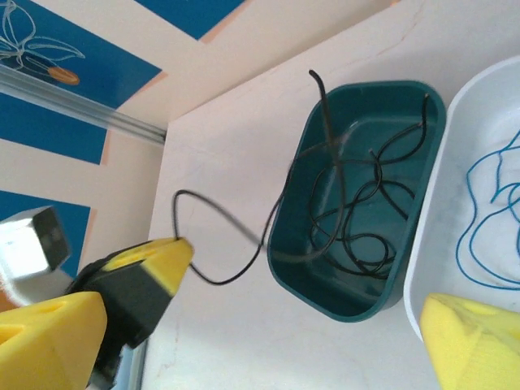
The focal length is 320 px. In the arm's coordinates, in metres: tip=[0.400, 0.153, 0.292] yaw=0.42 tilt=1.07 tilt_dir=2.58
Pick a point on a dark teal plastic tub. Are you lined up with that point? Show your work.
Dark teal plastic tub: at (370, 111)
Going straight down, the gripper lands at: (487, 312)
Offset right in the image ≈ -0.071 m
Offset up in the image ≈ 0.230 m
Image right, in the arm's axes = (cos(yaw), sin(yaw)) = (cos(0.42), sin(0.42)) = (0.913, 0.408)
Image up, in the arm's axes = (-sin(yaw), cos(yaw)) = (-0.408, 0.913)
Move = offset right × image right + offset up × image up = -0.071 × (0.913, 0.408) + 0.230 × (-0.408, 0.913) = (-0.159, 0.181) m
Target = tip + move = (0.400, 0.153) + (-0.159, 0.181) = (0.241, 0.334) m
Length of the move = √((-0.159)² + 0.181²) = 0.241 m
Lined up (within 0.02 m)? 0.241 ≥ 0.02, so no
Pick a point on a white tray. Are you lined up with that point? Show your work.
White tray: at (483, 123)
Going straight down, the gripper lands at: (487, 312)
Offset right in the image ≈ 0.034 m
Offset up in the image ≈ 0.165 m
Image right, in the arm's axes = (cos(yaw), sin(yaw)) = (cos(0.42), sin(0.42)) = (0.913, 0.408)
Image up, in the arm's axes = (-sin(yaw), cos(yaw)) = (-0.408, 0.913)
Move = offset right × image right + offset up × image up = 0.034 × (0.913, 0.408) + 0.165 × (-0.408, 0.913) = (-0.036, 0.165) m
Target = tip + move = (0.400, 0.153) + (-0.036, 0.165) = (0.364, 0.318) m
Length of the move = √((-0.036)² + 0.165²) = 0.169 m
Lined up (within 0.02 m)? 0.169 ≥ 0.02, so no
